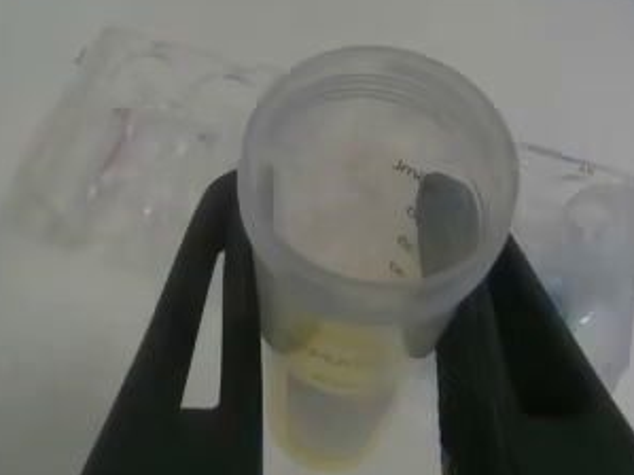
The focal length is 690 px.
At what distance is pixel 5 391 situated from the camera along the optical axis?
29.8 cm

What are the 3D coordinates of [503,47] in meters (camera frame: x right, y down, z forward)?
(0.104, -0.106, 0.388)

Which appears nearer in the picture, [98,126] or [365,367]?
[365,367]

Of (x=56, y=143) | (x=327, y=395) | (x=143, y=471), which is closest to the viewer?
(x=143, y=471)

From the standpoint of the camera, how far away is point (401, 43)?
38.9cm

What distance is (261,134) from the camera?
0.098 meters

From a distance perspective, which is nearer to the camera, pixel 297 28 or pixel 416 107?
pixel 416 107

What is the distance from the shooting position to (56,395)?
0.298 meters

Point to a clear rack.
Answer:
(143,155)

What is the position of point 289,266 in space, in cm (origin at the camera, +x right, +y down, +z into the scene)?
(-0.4, 0.4, 9.0)

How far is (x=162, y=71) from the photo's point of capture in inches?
14.71

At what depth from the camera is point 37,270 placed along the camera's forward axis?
1.058ft

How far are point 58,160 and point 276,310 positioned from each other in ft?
0.925

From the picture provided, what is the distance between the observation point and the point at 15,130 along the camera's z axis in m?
0.356

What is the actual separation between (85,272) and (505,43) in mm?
259

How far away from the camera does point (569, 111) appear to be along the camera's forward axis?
1.215 ft

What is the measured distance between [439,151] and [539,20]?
33.0cm
